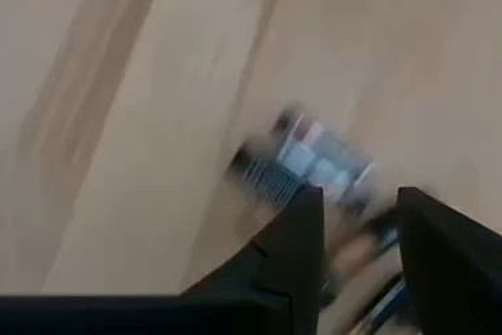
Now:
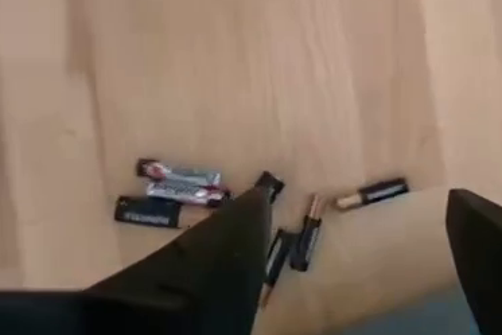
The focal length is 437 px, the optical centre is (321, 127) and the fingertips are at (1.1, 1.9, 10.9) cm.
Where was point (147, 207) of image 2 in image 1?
[267, 175]
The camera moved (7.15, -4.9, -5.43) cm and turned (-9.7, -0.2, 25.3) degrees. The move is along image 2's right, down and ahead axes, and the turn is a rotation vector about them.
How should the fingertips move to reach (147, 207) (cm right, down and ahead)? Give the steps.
In image 1: (267, 175)
Lens distortion: small
Without the rotation = (267, 175) rotated by (9.7, 0.2, -25.3) degrees = (278, 121)
Disparity in x = 278 − 147 = 131 px
Pixels from centre = 278 − 321 = -43 px
Depth = (focal length × move right − pixels from centre × move ahead) / disparity = (437 × 7.15 − (-43) × (-5.43)) / 131 = (3124.55 − 233.49) / 131 = 2891.06 / 131 = 22.1 cm
Right of the camera = (x − centre x) × depth / focal length = (147 − 321) × 22.1 / 437 = -8.8 cm
Down from the camera = (y − centre y) × depth / focal length = (207 − 127) × 22.1 / 437 = 4.0 cm
Offset = (right, down, depth) − fingertips = (-8.8, 4.0, 22.1) − (1.1, 1.9, 10.9) = (-9.9, 2.1, 11.2) cm
Would closing now pinch that exact spot? no
